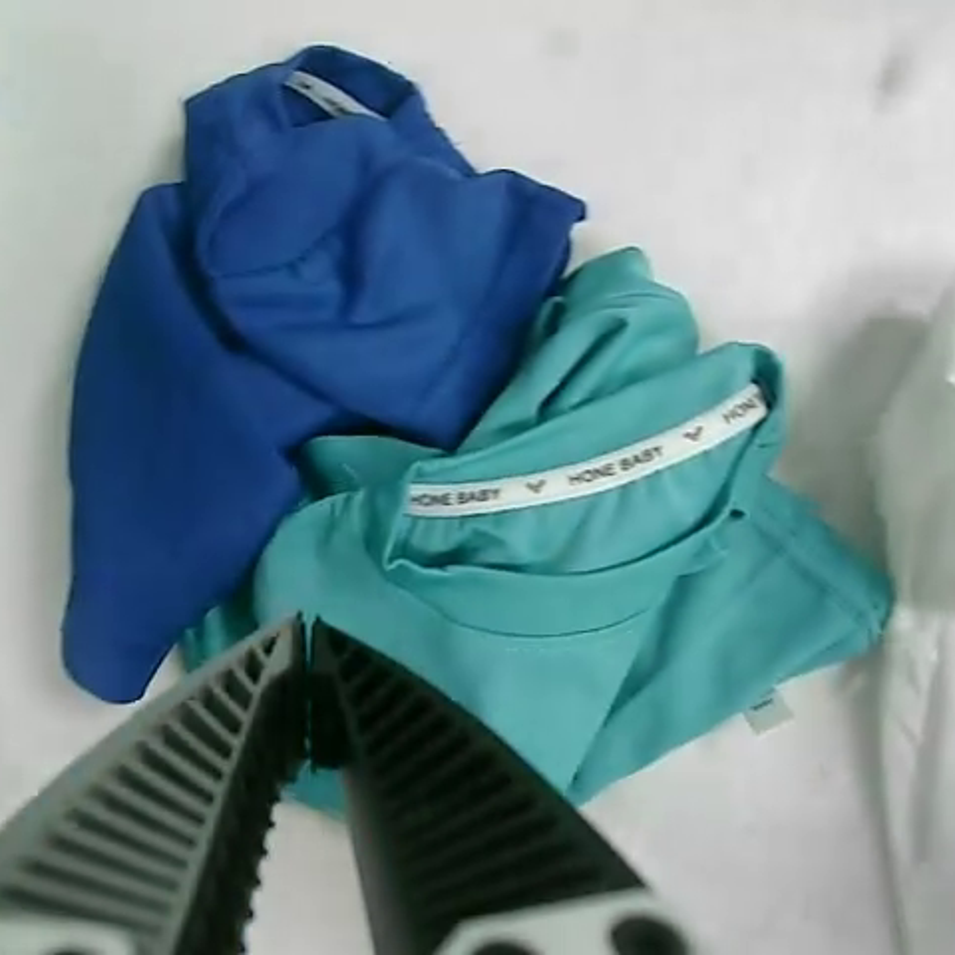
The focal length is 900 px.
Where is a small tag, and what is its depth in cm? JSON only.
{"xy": [341, 104], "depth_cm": 33.3}
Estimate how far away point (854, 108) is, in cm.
31.5
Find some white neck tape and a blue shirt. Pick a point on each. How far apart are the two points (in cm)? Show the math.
White neck tape: pixel (597, 476), depth ≈ 26.3 cm
Blue shirt: pixel (331, 279), depth ≈ 31.3 cm
Offset in the image plane ≈ 10.5 cm
Depth offset = 31.3 - 26.3 = 5.0 cm
Straight-line distance = √(offset in the image plane² + depth offset²) = √(10.5² + 5.0²) = 11.6 cm
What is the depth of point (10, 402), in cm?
37.8
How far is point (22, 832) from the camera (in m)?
0.086
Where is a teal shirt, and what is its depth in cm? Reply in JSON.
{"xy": [601, 575], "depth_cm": 26.2}
